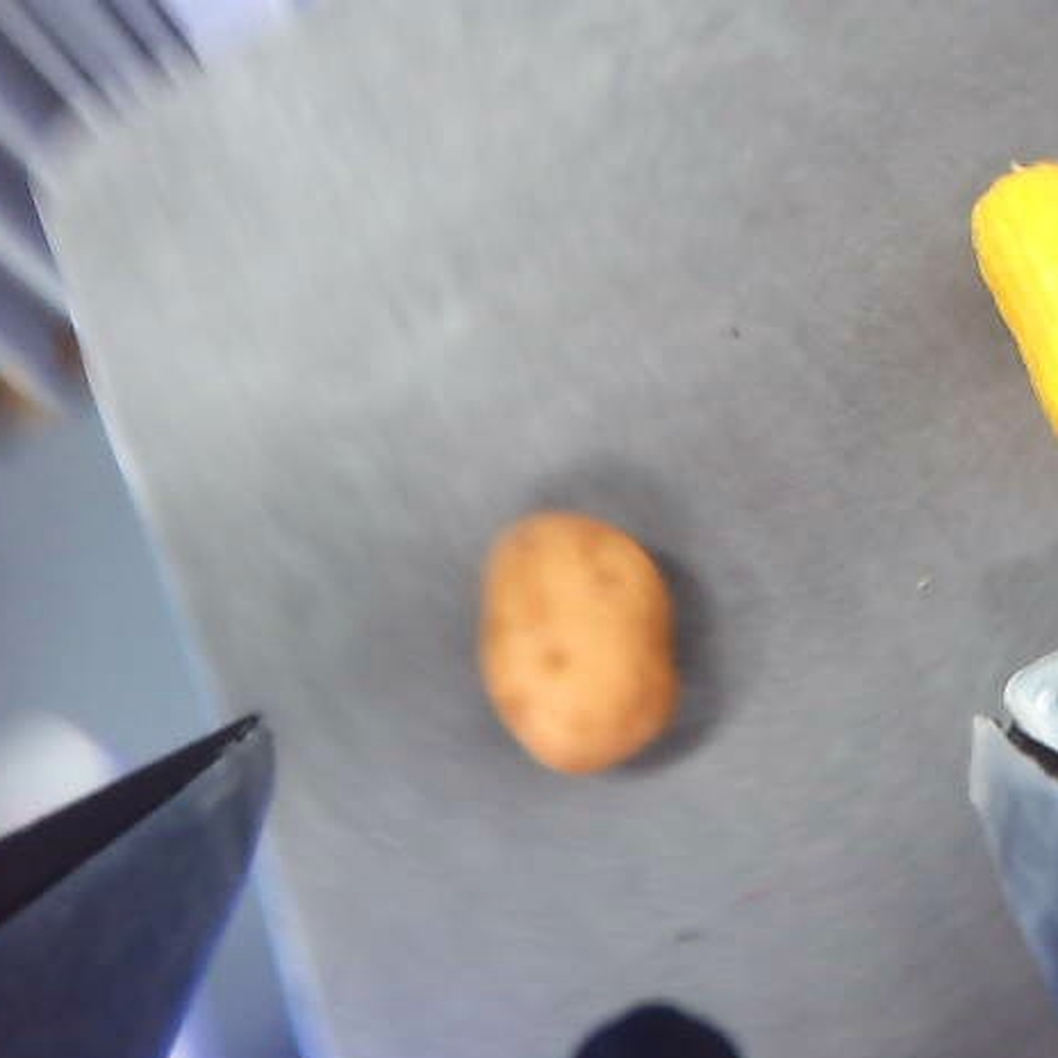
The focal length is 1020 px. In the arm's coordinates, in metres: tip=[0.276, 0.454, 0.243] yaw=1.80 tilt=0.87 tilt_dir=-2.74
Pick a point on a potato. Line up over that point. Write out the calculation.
Potato: at (576, 635)
Where the gripper would land: (768, 937)
Error right in the picture ≈ -0.050 m
Error up in the picture ≈ 0.080 m
Picture right, in the arm's axes = (cos(yaw), sin(yaw)) = (cos(1.80), sin(1.80)) = (-0.227, 0.974)
Picture up, in the arm's axes = (-sin(yaw), cos(yaw)) = (-0.974, -0.227)
Move = error right × picture right + error up × picture up = -0.050 × (-0.227, 0.974) + 0.080 × (-0.974, -0.227) = (-0.067, -0.067) m
New position = tip + move = (0.276, 0.454) + (-0.067, -0.067) = (0.209, 0.387) m
Distance to move = √((-0.067)² + (-0.067)²) = 0.095 m
Lined up already (within 0.02 m)? 0.095 ≥ 0.02, so no
